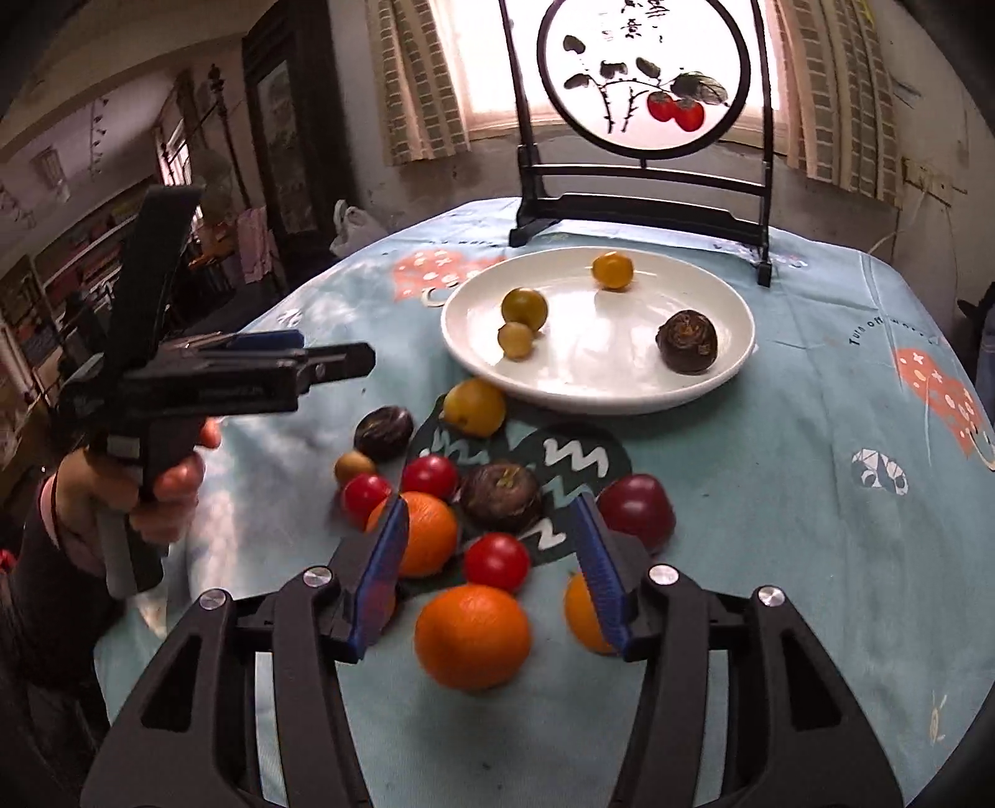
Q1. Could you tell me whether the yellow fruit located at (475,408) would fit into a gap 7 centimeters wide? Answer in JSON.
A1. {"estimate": true}

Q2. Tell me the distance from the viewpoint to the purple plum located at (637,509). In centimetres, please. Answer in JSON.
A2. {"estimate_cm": 15}

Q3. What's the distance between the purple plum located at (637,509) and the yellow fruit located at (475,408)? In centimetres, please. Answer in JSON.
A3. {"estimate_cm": 12}

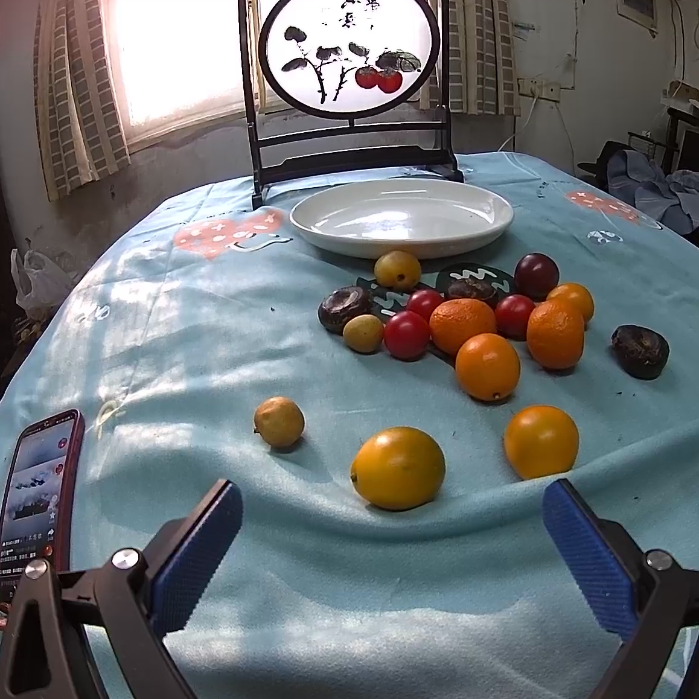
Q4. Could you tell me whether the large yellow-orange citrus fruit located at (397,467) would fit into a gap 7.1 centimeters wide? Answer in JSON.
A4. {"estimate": true}

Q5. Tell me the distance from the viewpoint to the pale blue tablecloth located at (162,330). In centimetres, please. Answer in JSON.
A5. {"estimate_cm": 28}

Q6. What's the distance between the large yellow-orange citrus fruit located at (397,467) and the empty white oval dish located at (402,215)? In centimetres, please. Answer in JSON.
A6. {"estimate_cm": 37}

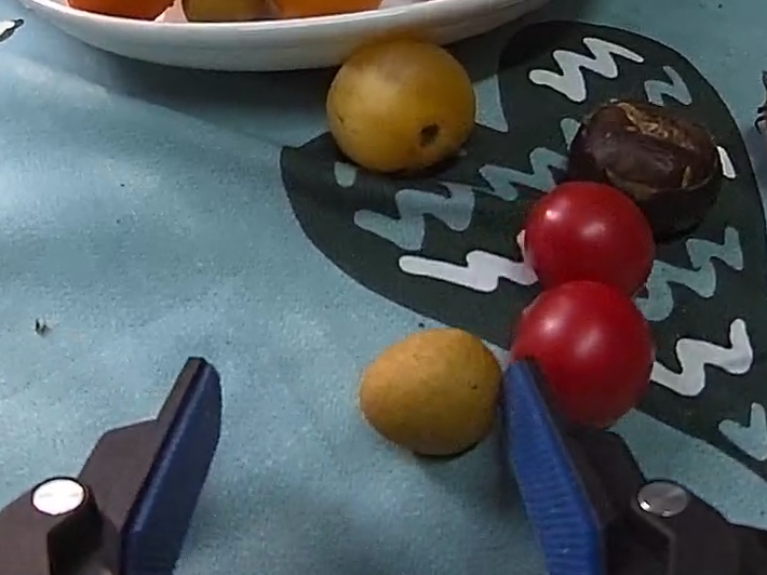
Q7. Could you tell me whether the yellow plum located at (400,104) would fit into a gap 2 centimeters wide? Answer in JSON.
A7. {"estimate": false}

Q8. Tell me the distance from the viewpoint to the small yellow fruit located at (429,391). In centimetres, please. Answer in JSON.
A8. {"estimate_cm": 12}

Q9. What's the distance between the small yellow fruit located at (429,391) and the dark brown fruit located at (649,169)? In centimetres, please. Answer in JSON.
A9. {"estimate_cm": 8}

